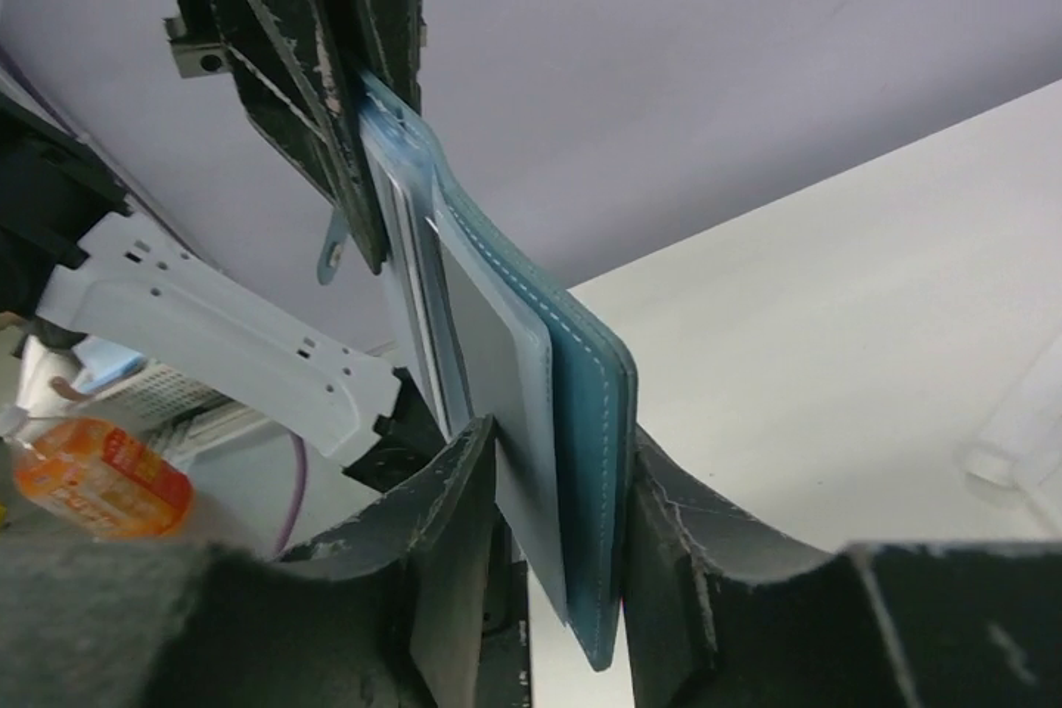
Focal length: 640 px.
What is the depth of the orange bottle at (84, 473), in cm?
62.8
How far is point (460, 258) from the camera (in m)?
0.127
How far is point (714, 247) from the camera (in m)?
0.647
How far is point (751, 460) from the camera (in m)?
0.457
